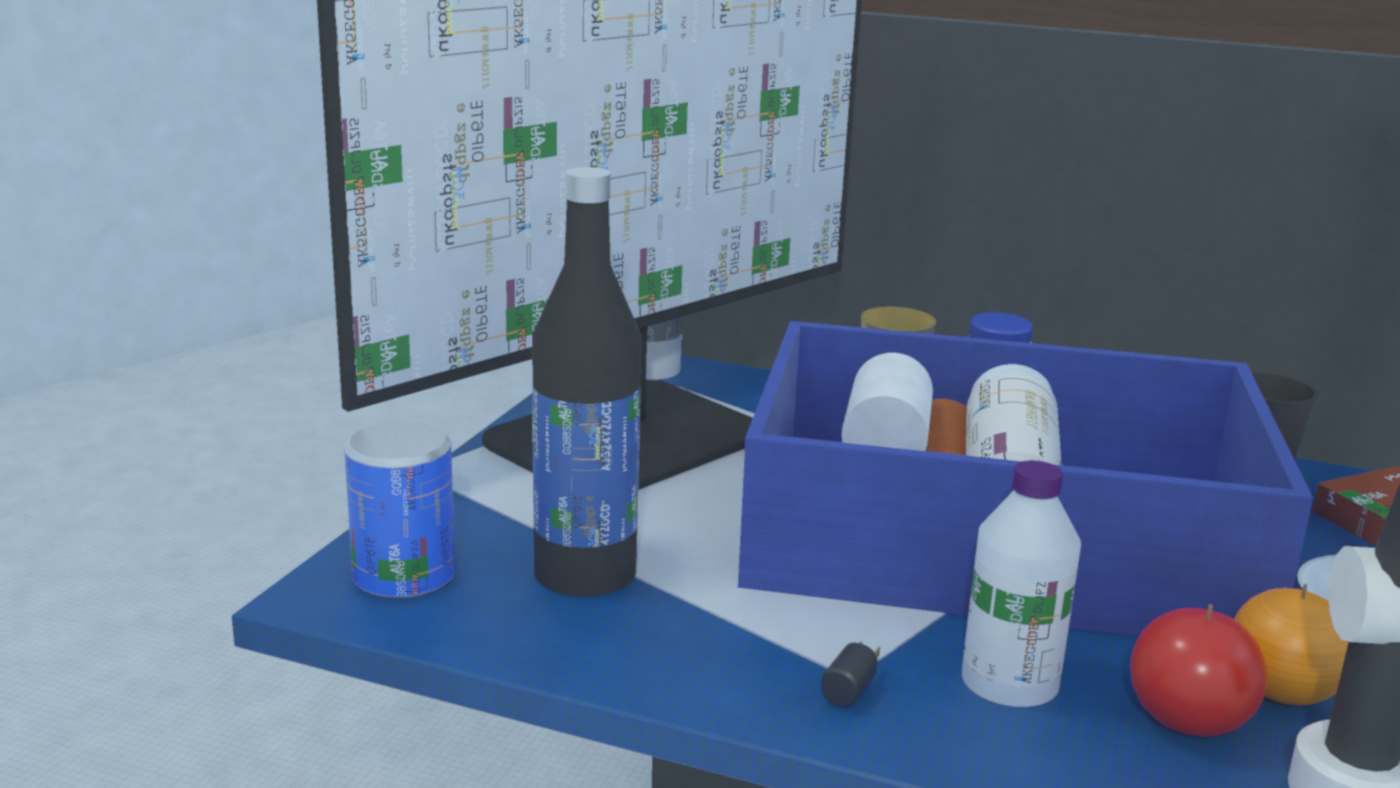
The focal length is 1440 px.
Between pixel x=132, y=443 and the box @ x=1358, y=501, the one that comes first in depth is the box @ x=1358, y=501.
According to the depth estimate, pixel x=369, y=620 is 997 mm from the camera.
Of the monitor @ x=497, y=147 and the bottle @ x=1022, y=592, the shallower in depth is the bottle.
